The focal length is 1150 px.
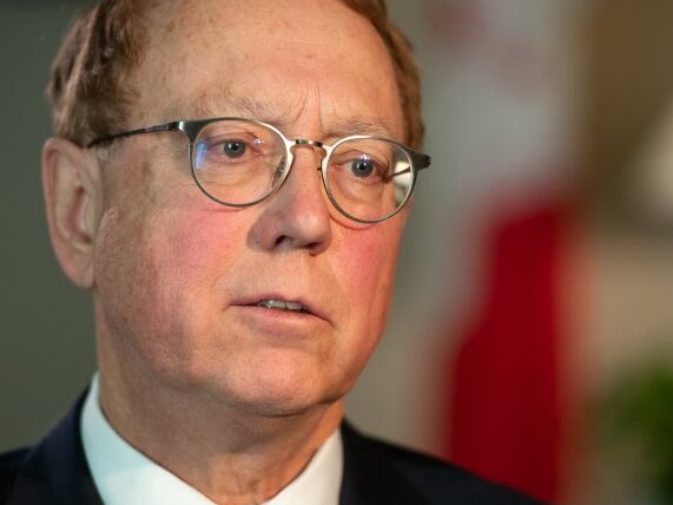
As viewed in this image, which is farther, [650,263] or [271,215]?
[650,263]

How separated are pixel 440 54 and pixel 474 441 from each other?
4.76 feet

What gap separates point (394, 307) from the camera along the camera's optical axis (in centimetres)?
435

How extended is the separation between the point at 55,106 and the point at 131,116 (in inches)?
11.2

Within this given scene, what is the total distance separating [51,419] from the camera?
159 inches

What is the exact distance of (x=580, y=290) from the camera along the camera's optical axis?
5741mm

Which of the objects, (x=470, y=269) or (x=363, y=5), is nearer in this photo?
(x=363, y=5)

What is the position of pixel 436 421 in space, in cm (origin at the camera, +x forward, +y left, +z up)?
(424, -37, -62)

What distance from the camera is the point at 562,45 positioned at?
408cm

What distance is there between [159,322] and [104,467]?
0.90 feet

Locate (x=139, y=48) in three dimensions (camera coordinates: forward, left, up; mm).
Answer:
(1658, 282, 291)

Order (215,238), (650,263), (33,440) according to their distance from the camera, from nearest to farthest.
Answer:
(215,238) → (33,440) → (650,263)

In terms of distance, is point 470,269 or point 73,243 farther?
point 470,269

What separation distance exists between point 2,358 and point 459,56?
197 cm

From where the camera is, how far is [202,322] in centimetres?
150

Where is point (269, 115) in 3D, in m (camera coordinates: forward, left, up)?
(1.57, 0.09, 0.19)

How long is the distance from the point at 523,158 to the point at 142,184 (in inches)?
106

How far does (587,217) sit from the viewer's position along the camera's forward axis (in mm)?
6461

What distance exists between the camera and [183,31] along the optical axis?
5.33 ft

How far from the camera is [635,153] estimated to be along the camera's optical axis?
21.5 feet

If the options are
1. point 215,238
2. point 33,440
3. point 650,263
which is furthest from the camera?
point 650,263

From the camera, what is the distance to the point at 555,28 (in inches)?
159

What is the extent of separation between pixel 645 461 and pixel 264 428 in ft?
9.74
